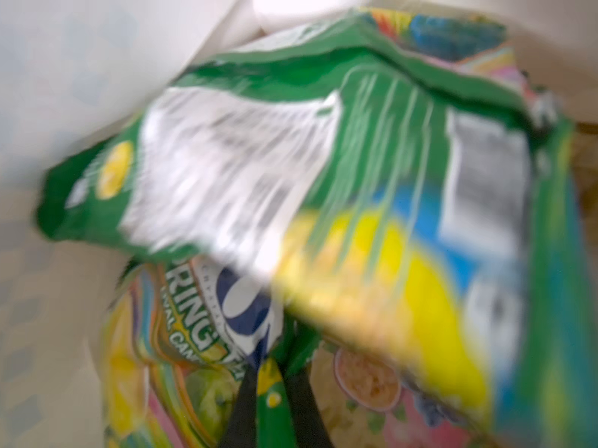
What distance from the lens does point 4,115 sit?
0.069 m

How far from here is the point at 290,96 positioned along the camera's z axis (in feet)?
0.197

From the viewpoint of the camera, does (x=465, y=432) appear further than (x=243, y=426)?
Yes

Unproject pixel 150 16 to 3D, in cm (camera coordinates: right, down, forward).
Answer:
(-5.5, -7.2, 8.7)

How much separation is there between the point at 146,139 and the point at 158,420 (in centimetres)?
9.7

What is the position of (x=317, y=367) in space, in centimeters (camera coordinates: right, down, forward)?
(0.8, 6.4, 12.2)

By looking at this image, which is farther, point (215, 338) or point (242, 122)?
point (215, 338)

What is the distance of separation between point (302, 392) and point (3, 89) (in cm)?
12.2

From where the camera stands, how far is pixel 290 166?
0.168ft

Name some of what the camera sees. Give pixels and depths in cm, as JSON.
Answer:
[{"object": "green packet", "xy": [271, 423], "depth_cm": 6.2}, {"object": "larger white-labelled packet", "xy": [267, 155], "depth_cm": 5.3}]

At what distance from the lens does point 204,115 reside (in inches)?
2.33

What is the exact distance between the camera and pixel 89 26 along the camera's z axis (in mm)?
76

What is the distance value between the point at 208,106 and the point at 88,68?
0.196ft

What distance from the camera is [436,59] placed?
6.4 cm

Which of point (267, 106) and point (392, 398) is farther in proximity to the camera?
point (392, 398)

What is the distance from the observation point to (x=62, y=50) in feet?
0.242

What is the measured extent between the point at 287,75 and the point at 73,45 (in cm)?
7.5

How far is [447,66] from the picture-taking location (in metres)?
0.064
